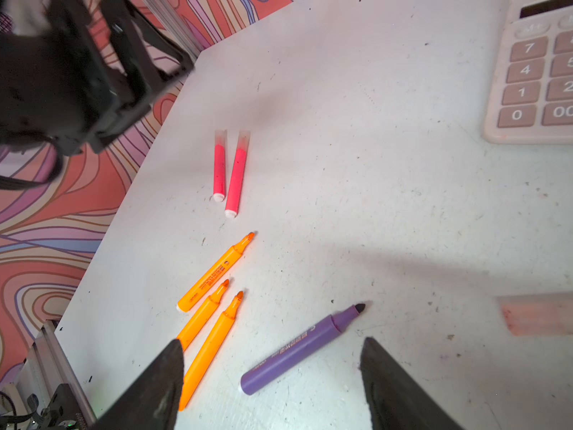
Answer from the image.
farther item, the point at column 67, row 376 vs the point at column 160, row 35 - The point at column 67, row 376
farther item, the point at column 14, row 336 vs the point at column 245, row 347 - The point at column 14, row 336
farther item, the point at column 438, row 178 vs the point at column 546, row 306 - The point at column 438, row 178
measured distance the point at column 245, row 347 to the point at column 14, row 336 - 546 mm
